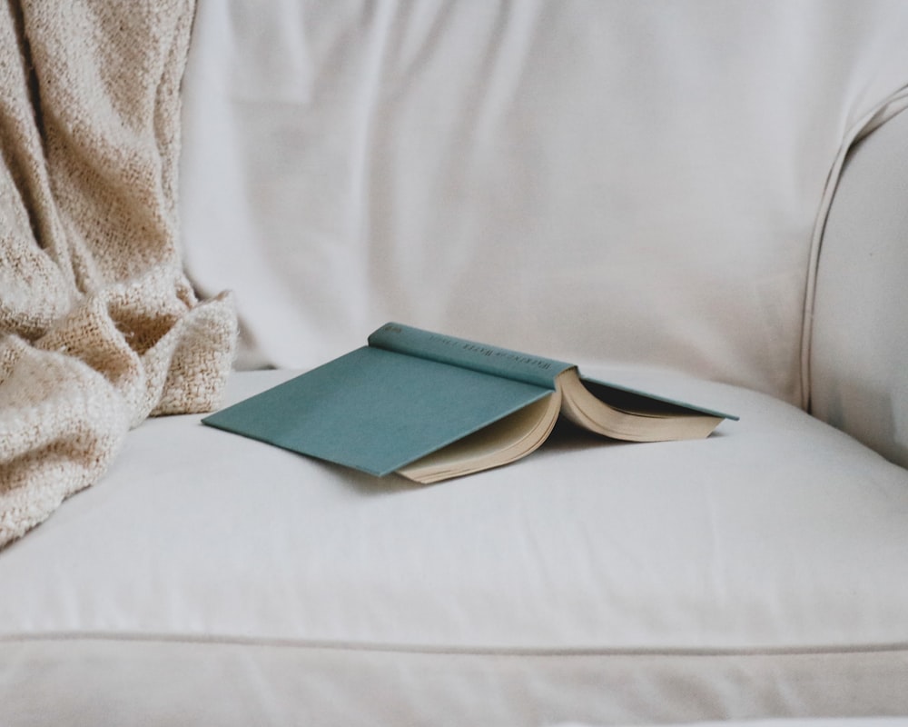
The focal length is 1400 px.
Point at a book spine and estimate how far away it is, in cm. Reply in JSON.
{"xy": [468, 353], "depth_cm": 91.0}
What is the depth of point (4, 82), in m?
1.02
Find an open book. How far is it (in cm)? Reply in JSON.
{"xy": [446, 407], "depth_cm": 85.3}
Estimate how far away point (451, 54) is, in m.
1.09
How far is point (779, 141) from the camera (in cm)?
106.4
